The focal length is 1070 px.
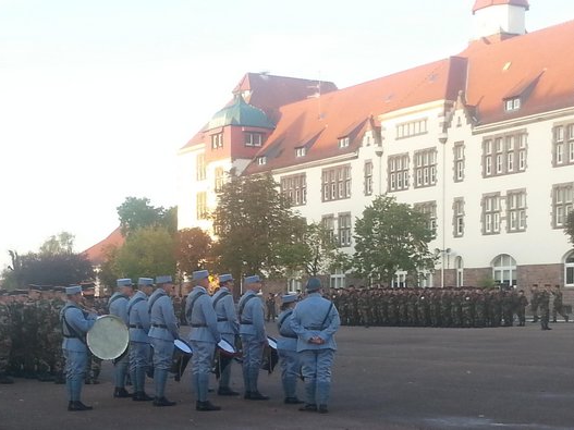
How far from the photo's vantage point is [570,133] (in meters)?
55.2

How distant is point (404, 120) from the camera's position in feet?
217

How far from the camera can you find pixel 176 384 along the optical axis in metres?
18.6

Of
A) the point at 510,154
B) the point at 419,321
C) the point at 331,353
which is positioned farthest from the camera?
the point at 510,154

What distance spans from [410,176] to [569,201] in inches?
515

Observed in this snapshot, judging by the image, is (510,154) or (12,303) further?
(510,154)

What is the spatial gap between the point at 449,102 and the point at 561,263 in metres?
13.2

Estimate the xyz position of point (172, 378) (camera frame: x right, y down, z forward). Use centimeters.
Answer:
(-216, 309, 2009)

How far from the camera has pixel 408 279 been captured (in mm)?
59265

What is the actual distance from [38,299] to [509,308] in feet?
79.1

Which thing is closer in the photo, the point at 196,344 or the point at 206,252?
the point at 196,344

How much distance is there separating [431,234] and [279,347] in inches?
1664

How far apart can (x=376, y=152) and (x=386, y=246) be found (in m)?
14.2

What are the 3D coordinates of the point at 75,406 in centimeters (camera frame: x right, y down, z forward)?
(-292, 265, 1464)

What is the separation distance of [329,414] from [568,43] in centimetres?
5069

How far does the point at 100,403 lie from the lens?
15751mm

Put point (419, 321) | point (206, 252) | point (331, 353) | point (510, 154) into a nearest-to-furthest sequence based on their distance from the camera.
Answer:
1. point (331, 353)
2. point (419, 321)
3. point (510, 154)
4. point (206, 252)

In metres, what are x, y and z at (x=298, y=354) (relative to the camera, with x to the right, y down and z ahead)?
(0.16, 1.86, 14.23)

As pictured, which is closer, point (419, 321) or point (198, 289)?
point (198, 289)

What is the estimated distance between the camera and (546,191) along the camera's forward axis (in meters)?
56.3

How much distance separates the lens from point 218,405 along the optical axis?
15.1 m

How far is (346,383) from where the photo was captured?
17.8 metres

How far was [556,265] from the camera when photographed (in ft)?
181
